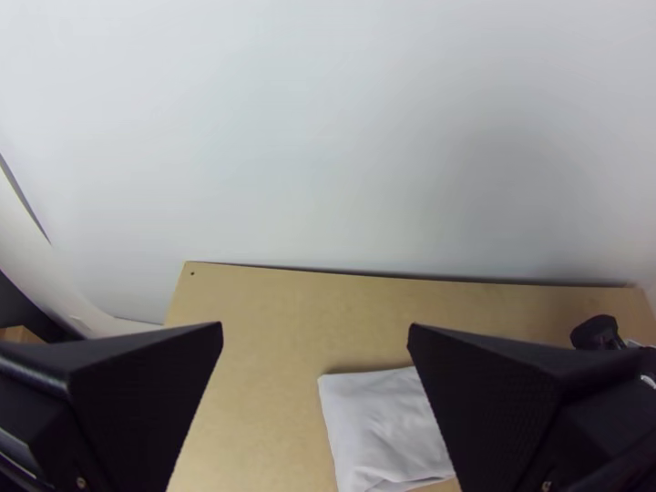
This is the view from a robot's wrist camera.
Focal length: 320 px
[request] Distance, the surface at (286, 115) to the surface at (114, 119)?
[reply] Roughly 24.3 cm.
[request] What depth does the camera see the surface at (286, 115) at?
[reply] Close to 34.6 cm.
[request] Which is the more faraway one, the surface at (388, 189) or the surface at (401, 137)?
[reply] The surface at (388, 189) is the farther one.
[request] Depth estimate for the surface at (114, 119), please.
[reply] About 33.2 cm.
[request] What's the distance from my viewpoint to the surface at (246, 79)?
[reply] It's 30.9 cm away.
